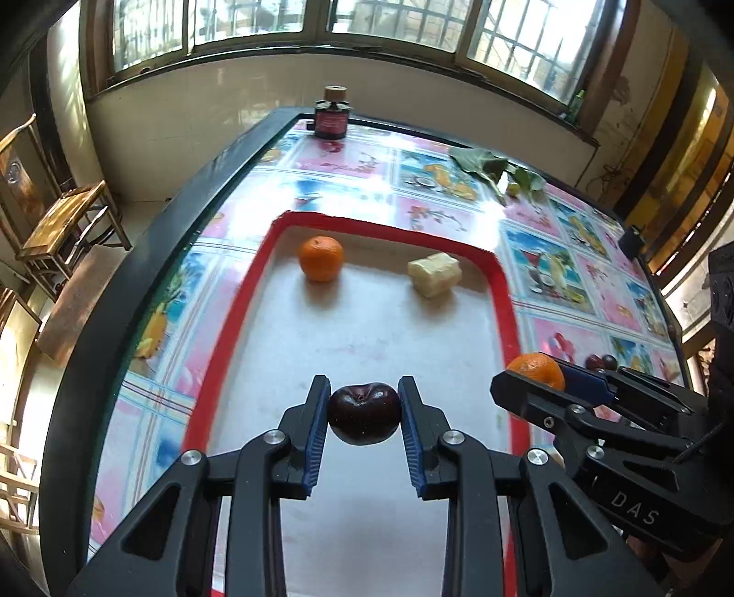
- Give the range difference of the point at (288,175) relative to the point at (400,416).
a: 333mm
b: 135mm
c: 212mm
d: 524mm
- c
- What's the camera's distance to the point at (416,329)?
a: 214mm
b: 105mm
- a
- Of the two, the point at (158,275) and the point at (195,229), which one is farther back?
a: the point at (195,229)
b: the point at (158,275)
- a
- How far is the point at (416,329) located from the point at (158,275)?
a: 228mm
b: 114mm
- a
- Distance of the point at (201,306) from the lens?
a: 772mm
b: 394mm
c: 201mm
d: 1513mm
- c
